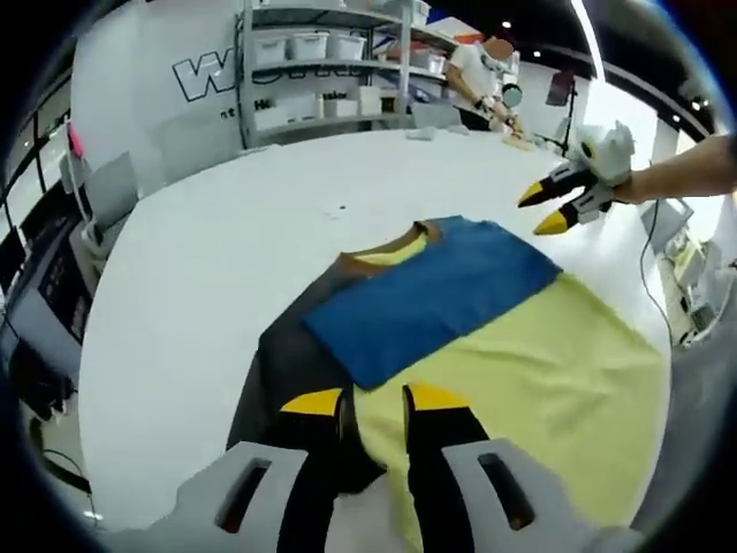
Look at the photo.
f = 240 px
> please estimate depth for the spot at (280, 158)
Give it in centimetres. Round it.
62
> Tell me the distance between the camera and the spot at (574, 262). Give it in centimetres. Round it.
30
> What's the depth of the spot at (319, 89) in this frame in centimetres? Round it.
201
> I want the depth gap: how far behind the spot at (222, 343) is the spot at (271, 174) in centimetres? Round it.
33
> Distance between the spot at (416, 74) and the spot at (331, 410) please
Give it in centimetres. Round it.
341
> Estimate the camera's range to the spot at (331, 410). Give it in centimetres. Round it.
8
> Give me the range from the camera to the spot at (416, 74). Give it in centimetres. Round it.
225
